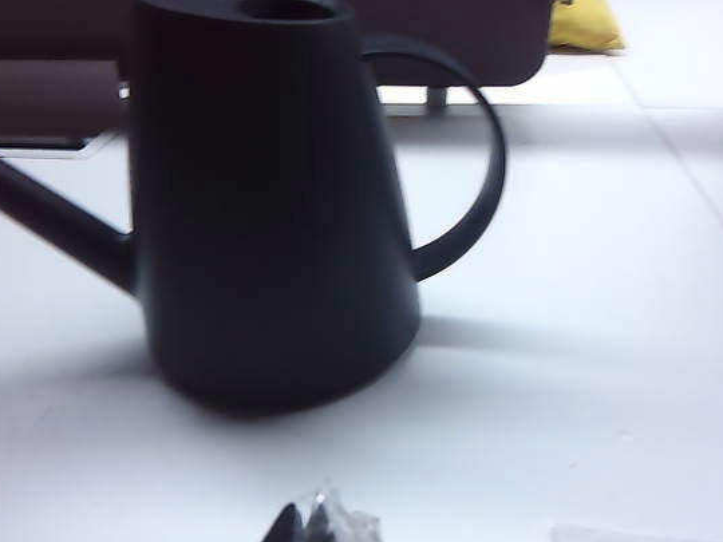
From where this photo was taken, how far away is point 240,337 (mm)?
266 mm
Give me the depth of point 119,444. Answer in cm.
27.3 cm
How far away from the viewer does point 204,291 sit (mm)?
261 mm
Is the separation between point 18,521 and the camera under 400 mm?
yes
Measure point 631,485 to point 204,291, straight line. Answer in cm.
19.5 cm
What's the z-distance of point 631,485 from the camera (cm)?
24.9 cm
